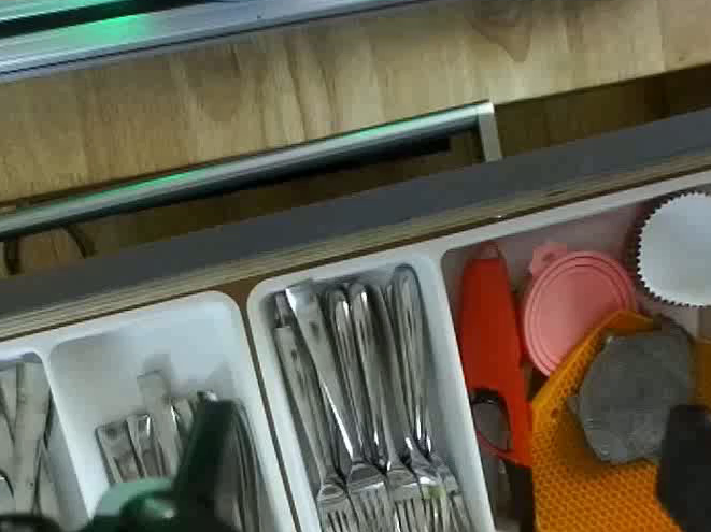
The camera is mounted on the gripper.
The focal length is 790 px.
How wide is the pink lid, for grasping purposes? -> 3.2 inches, roughly.
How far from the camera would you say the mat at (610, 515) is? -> Depth: 21.3 inches.
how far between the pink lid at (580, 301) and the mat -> About 5.8 inches apart.
